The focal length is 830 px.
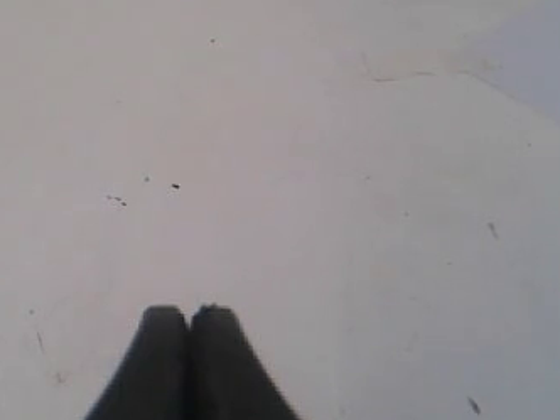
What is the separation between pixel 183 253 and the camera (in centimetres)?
30.6

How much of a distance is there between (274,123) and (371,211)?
0.063 meters

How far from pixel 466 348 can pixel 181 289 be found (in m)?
0.097

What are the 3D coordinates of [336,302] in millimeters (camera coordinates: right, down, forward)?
(19, 32, 295)

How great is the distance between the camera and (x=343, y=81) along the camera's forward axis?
1.257 feet

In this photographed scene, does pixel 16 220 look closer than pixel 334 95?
Yes

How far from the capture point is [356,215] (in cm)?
32.5

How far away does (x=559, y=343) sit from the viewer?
11.41 inches

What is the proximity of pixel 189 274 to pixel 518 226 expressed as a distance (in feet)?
0.408

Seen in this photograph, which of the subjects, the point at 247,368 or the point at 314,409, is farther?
the point at 314,409

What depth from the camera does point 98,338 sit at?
0.917 feet

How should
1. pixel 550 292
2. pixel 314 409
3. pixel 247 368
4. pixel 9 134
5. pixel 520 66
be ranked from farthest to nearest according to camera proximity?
pixel 520 66, pixel 9 134, pixel 550 292, pixel 314 409, pixel 247 368

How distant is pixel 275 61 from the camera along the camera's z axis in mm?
393

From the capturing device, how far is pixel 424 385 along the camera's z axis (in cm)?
27.5

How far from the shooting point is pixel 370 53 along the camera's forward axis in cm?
39.9

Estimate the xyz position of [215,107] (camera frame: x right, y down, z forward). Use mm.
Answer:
(-29, -46, 367)

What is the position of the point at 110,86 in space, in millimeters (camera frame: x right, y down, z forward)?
(-78, -57, 374)

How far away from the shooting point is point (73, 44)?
39.6 cm

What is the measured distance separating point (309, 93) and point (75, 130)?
0.107 m

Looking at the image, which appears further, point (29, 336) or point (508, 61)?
point (508, 61)

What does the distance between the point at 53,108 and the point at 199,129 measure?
6.8 centimetres

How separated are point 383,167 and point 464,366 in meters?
0.094

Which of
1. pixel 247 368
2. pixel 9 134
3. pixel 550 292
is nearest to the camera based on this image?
pixel 247 368
